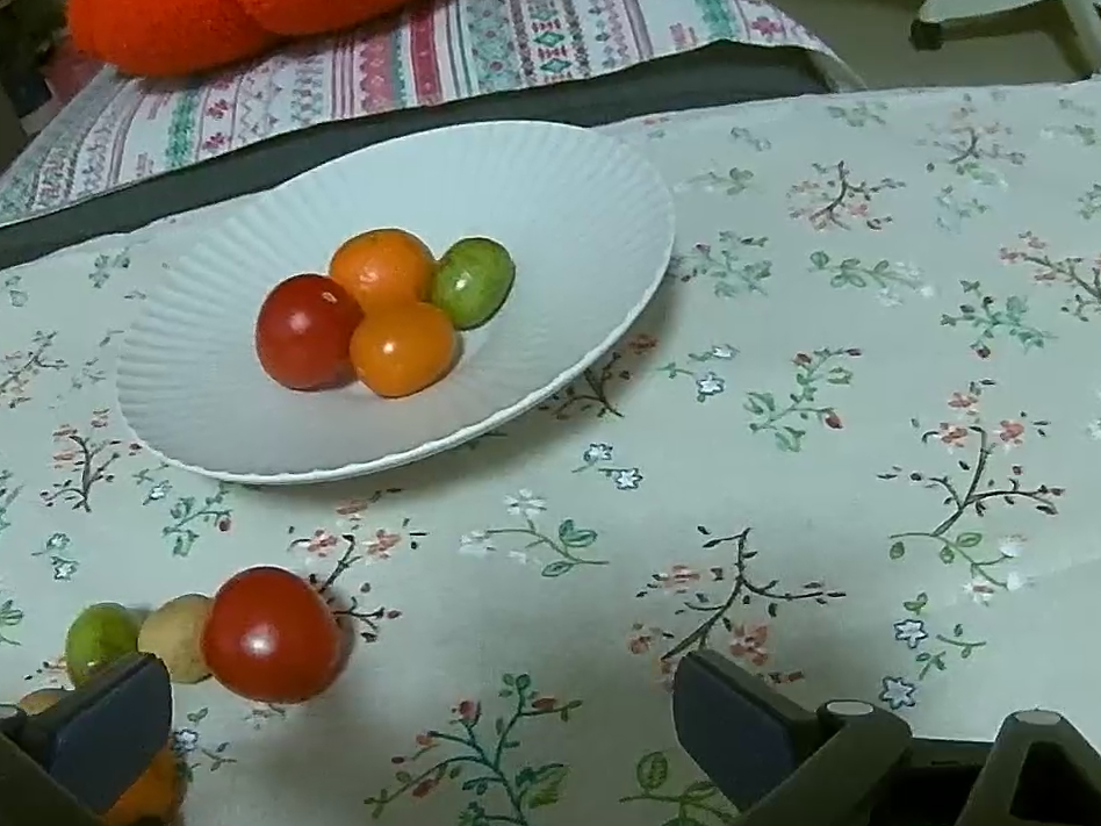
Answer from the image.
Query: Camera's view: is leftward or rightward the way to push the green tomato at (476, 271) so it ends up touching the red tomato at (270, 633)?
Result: leftward
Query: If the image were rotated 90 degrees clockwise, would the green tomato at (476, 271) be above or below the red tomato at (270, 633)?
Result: below
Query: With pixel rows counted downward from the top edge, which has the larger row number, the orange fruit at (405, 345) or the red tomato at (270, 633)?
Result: the red tomato
